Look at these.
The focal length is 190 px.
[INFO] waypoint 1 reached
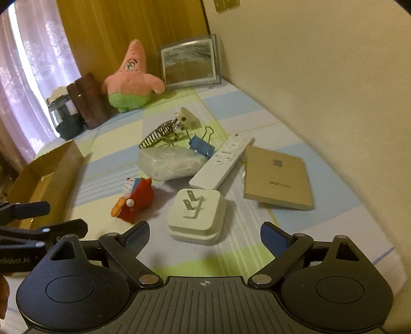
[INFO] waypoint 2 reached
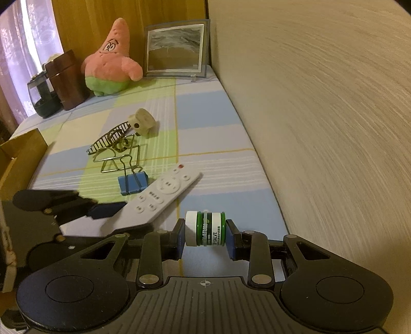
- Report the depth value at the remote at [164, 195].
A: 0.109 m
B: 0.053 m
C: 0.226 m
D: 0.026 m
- C
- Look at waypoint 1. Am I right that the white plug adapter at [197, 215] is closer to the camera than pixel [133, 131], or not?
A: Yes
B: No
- A
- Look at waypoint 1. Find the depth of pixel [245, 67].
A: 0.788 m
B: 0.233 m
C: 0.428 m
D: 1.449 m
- C
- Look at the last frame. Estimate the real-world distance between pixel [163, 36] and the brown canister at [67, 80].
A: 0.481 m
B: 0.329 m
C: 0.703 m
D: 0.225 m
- B
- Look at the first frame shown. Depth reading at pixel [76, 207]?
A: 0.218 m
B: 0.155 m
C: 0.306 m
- C
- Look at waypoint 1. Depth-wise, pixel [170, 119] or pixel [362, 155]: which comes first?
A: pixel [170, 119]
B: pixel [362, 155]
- B
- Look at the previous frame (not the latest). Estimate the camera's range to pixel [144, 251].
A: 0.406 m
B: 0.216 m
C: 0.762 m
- B
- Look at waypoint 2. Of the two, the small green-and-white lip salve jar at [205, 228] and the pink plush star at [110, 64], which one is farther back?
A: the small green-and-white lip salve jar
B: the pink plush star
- B
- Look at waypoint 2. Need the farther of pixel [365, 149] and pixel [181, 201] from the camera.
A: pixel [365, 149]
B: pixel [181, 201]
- B
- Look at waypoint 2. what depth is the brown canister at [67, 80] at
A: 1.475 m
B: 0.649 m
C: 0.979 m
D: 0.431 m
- D
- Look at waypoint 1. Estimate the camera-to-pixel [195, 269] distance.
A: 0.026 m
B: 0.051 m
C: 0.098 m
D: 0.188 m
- D
